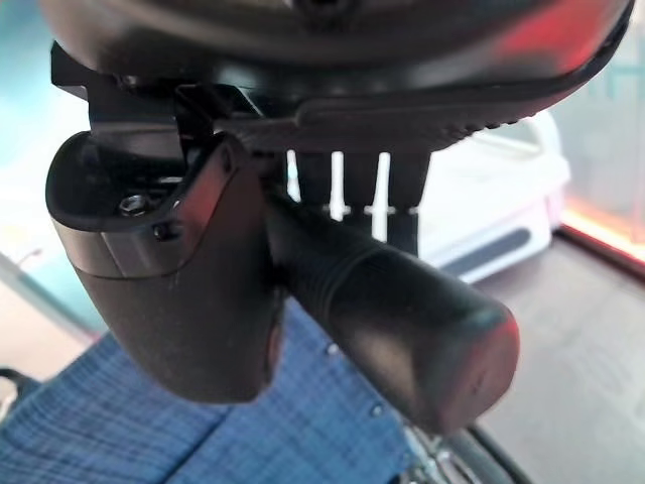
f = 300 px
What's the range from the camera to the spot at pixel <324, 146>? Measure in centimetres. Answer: roughly 8.5 cm
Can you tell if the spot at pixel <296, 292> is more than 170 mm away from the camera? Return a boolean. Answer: false
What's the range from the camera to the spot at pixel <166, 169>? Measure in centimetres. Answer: roughly 6.1 cm
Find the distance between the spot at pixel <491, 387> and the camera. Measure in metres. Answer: roughly 0.065 m
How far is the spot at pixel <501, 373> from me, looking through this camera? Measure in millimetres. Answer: roughly 65 mm
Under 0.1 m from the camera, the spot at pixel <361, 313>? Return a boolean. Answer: true
